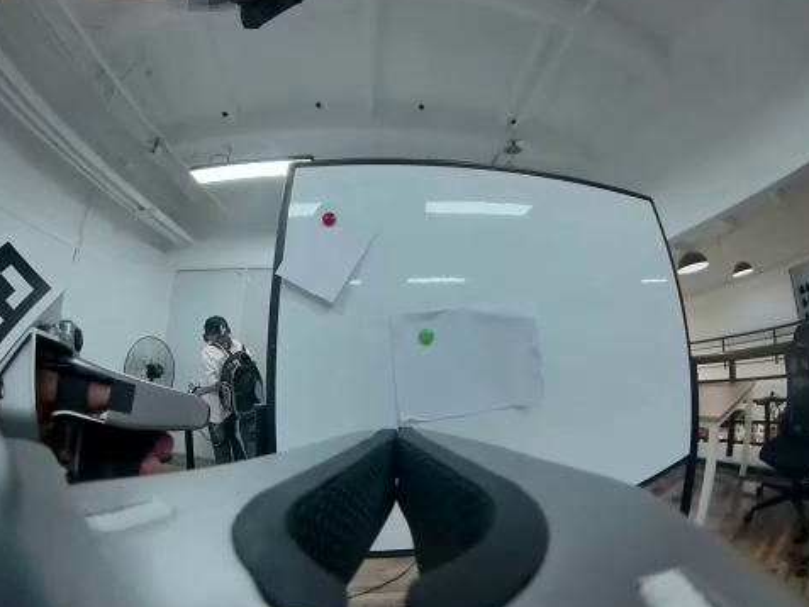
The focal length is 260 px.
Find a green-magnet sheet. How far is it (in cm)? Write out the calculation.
Position in the image: (468, 363)
Edge pixels: (461, 309), (472, 416)
Size in pixels = √((472 − 461)² + (416 − 309)²) = 108 px
Physical size ≈ 20.7 cm
Depth = focal length × physical size / size in pixels = 260 × 20.7 / 108 = 49.8 cm
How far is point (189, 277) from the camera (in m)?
2.568
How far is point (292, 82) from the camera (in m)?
1.924
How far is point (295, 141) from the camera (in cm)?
255.9
